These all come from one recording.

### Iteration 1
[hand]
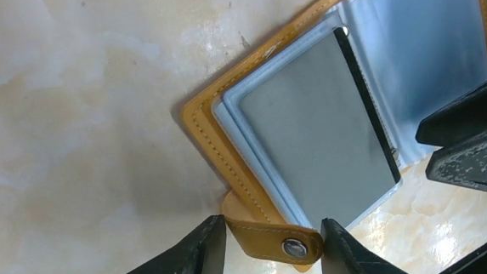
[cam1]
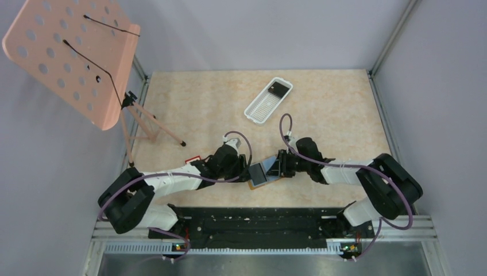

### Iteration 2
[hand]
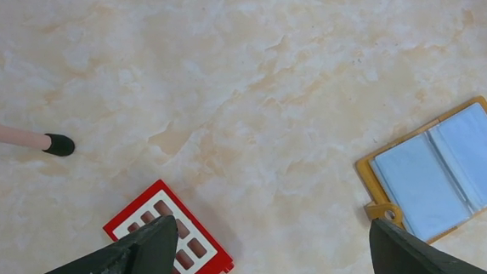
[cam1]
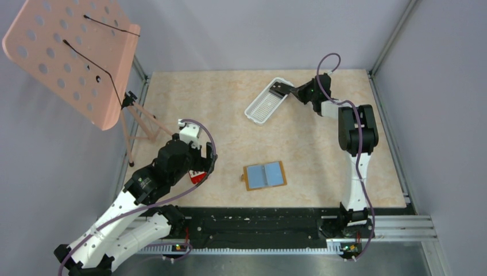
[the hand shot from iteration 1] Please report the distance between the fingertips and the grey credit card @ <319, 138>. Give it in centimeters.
Around 4.4 cm.
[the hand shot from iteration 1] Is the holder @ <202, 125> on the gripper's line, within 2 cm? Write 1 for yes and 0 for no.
0
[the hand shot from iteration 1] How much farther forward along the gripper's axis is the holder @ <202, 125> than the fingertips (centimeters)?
Around 2.4 cm.
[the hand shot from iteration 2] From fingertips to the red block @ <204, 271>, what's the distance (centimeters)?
Around 17.8 cm.
